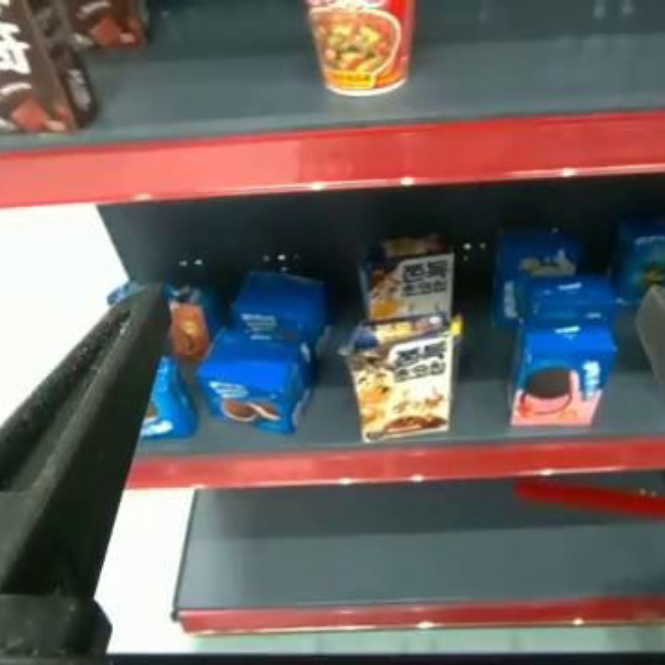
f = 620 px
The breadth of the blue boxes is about 13.2 cm.
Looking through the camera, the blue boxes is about 71.1 cm away.
